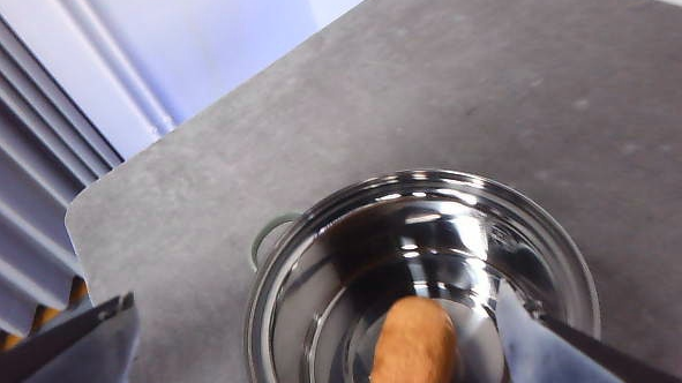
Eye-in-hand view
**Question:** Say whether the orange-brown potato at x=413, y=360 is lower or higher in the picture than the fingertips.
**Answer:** Lower.

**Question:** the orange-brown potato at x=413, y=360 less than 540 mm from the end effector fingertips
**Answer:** Yes.

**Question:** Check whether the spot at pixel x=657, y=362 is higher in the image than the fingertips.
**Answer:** No.

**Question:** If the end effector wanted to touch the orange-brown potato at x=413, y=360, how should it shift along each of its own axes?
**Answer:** Right 64 mm, down 157 mm, forward 181 mm.

